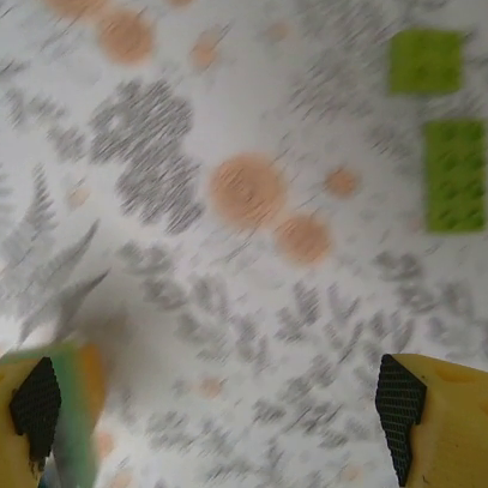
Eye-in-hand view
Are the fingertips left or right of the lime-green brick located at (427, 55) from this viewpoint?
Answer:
left
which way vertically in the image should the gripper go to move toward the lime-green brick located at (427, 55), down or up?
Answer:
up
